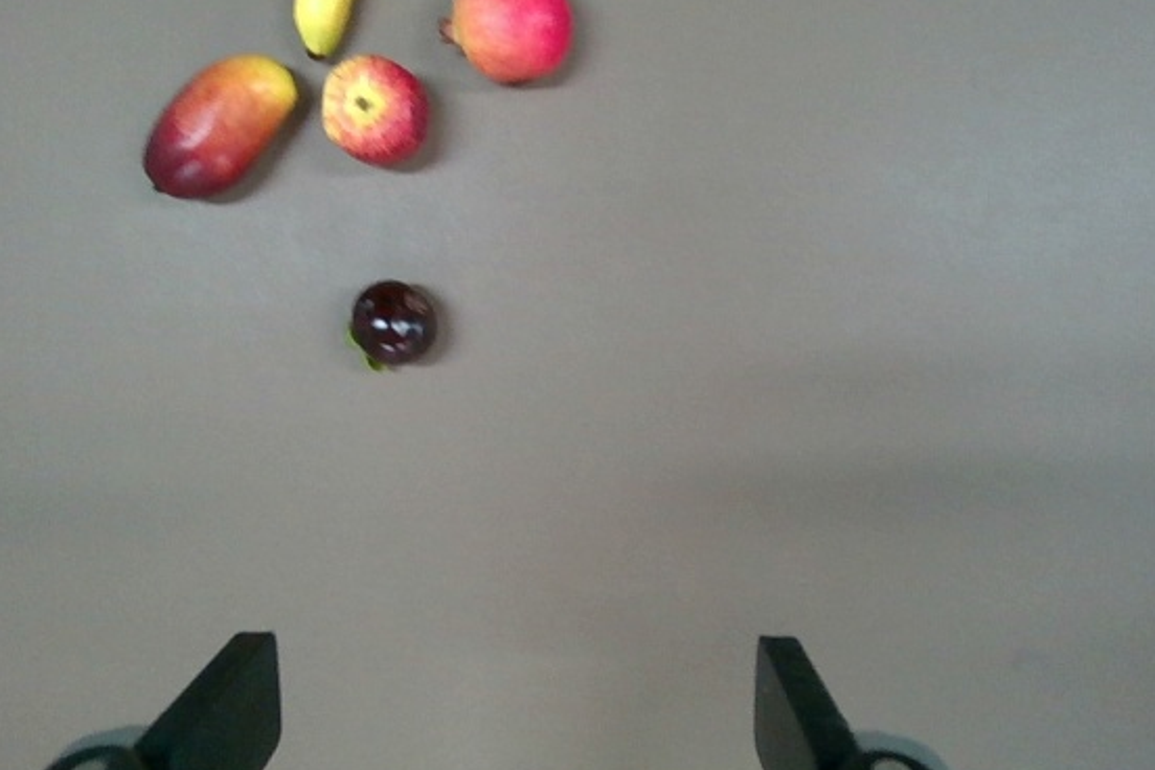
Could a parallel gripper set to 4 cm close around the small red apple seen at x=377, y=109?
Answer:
No
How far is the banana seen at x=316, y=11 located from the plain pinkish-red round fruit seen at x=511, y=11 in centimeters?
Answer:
About 14.4 cm, straight-line.
